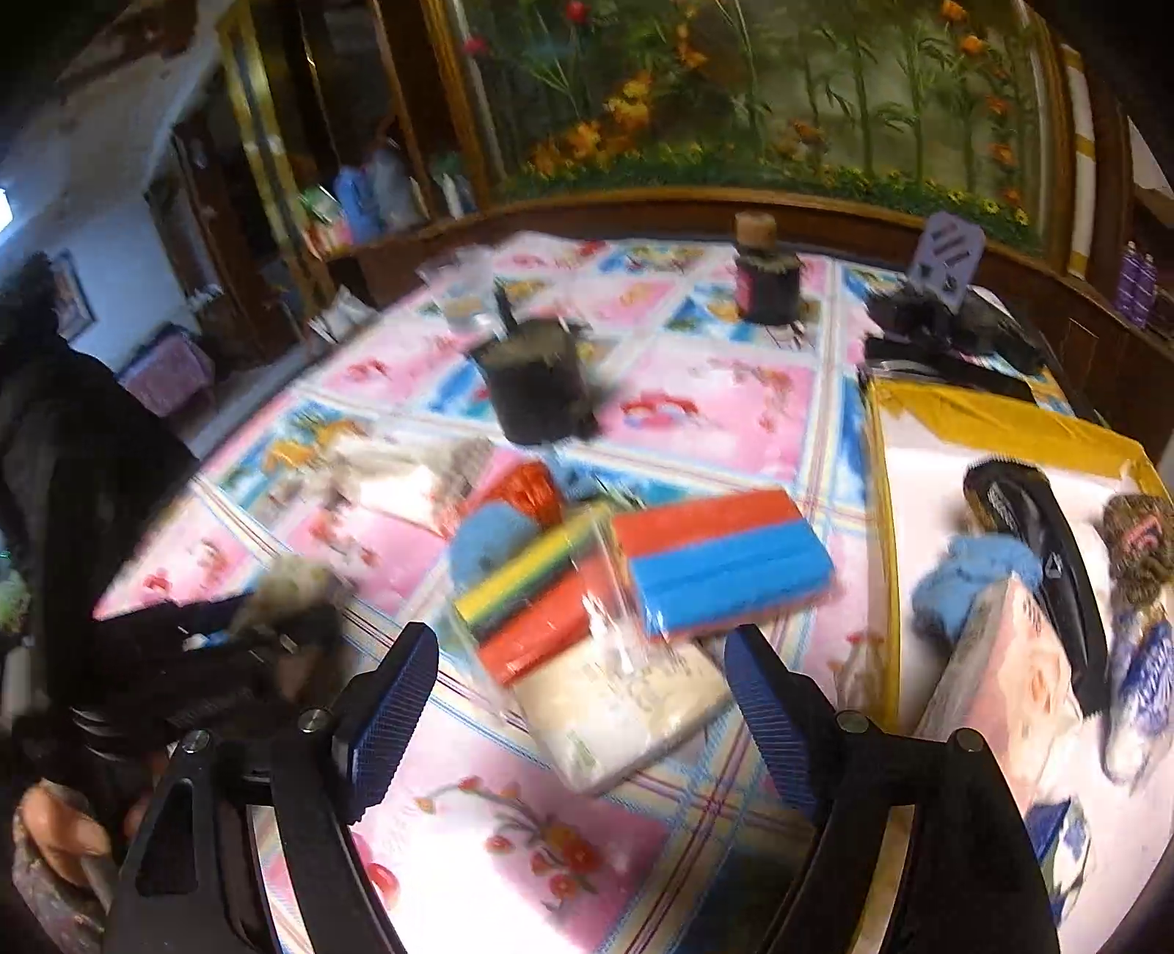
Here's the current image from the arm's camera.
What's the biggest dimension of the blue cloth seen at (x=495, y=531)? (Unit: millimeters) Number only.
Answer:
40
